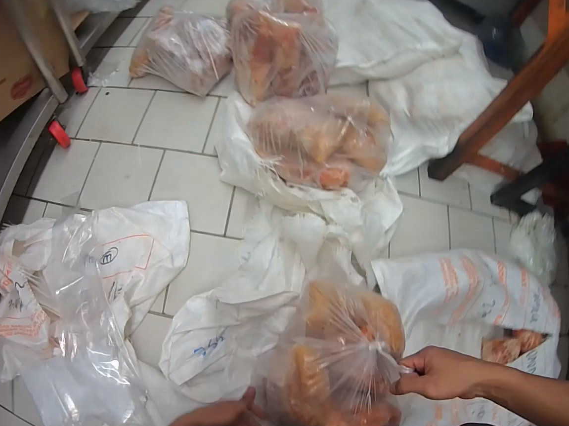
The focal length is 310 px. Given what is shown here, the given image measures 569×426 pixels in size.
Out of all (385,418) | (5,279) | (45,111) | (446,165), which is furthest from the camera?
(446,165)

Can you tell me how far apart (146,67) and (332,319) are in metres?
0.821

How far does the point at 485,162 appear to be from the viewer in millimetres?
746

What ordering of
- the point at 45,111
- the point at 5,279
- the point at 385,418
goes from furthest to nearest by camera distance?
the point at 45,111 → the point at 5,279 → the point at 385,418

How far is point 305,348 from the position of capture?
1.340 feet

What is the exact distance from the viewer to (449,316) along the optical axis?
644 mm

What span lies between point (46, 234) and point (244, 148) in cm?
52.4

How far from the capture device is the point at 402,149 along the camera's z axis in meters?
0.792

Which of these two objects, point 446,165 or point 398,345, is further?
point 446,165

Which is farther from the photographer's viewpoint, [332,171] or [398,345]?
[332,171]

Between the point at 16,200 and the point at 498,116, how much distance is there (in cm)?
126.6

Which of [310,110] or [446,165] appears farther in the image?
[446,165]

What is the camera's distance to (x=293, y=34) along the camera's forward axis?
0.635 meters

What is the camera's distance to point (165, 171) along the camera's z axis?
728mm

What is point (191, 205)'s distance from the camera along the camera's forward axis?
0.709 m

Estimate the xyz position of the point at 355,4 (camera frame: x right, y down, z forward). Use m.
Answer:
(0.236, -0.688, 0.810)

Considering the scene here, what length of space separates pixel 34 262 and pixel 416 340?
90.9 centimetres

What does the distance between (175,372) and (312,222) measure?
398 mm

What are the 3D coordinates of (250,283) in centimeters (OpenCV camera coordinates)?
(-7.1, 14.7, 62.2)

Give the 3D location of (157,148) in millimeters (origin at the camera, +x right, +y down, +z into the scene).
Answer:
(-336, -174, 746)

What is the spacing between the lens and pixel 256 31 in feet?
2.113

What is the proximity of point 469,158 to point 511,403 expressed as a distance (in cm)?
68.5

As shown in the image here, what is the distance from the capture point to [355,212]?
1.897ft
